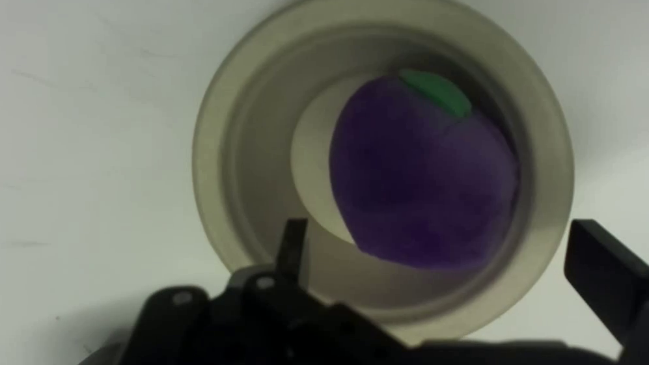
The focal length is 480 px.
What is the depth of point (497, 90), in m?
0.183
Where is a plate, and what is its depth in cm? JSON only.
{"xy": [213, 149], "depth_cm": 21.5}
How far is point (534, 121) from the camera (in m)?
0.177
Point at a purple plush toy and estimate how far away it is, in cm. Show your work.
Pixel: (424, 182)
Opposite edges: (332, 142), (509, 220)
Size in pixels = sqrt((509 - 332)^2 + (220 - 142)^2) = 193 px
Real size ≈ 7.4 cm
Depth = focal length * real size / size in pixels = 480 * 7.4 / 193 = 18.4 cm
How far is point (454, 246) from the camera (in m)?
0.176
